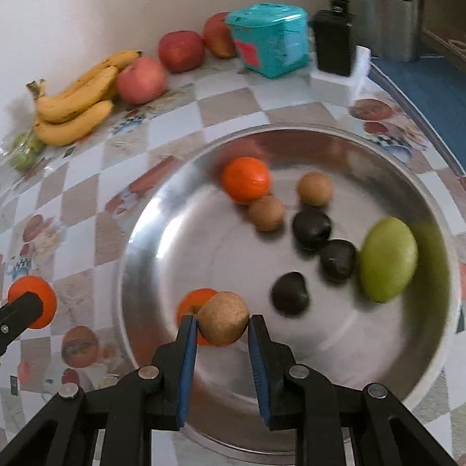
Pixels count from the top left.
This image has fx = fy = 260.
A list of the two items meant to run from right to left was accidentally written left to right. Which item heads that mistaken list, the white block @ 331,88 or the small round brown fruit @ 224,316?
the small round brown fruit

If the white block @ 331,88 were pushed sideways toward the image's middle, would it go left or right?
left

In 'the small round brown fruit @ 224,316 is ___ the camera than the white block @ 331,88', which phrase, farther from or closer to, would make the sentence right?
closer to

